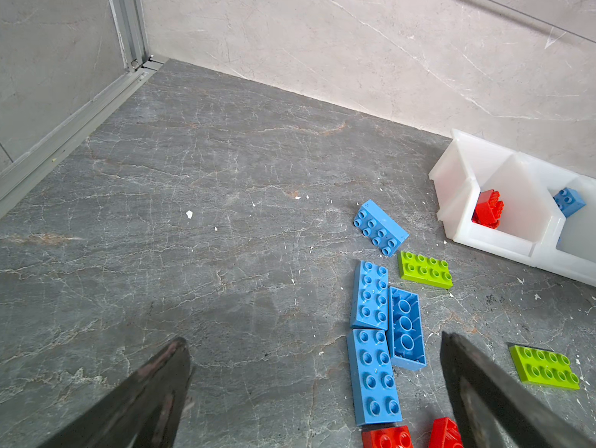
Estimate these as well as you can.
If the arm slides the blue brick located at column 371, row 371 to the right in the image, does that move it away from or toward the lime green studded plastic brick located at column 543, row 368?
toward
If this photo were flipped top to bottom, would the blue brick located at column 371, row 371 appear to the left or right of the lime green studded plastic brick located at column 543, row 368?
left
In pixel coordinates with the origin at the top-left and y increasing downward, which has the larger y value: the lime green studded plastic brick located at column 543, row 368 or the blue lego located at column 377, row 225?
the lime green studded plastic brick
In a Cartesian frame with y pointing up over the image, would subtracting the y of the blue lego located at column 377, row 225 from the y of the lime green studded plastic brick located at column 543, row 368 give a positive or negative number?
negative
